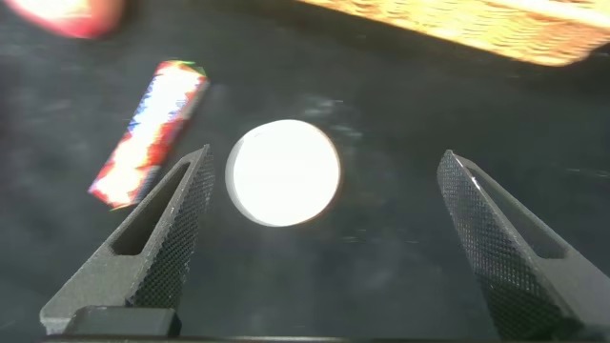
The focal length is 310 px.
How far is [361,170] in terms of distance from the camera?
260 millimetres

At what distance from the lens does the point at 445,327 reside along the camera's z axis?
0.256 meters

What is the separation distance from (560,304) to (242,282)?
0.775 ft

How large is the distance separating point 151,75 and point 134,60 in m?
0.020

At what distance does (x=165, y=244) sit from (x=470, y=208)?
9.6 centimetres

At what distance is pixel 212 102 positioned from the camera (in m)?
0.267

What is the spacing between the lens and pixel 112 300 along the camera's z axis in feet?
0.219

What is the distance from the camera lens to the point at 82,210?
10.80 inches

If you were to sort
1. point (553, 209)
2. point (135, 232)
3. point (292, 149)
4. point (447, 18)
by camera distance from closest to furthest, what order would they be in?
point (135, 232), point (292, 149), point (447, 18), point (553, 209)

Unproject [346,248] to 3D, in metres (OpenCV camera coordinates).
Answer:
(0.036, 0.062, 0.261)

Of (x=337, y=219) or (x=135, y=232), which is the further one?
(x=337, y=219)

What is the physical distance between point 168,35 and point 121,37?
0.043m

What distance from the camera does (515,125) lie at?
0.824 feet

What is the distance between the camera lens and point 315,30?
0.858 ft

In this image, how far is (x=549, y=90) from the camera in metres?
0.250

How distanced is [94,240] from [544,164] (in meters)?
0.389

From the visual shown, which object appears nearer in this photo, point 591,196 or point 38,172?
point 591,196

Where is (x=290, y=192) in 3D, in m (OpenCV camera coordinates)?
(-0.007, 0.010, 0.174)

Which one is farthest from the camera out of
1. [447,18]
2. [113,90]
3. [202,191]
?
[113,90]

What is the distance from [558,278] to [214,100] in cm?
25.4

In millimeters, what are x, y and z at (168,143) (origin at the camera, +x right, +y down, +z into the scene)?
(-114, -27, 262)

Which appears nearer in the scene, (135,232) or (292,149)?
(135,232)

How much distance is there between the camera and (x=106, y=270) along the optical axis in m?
0.074
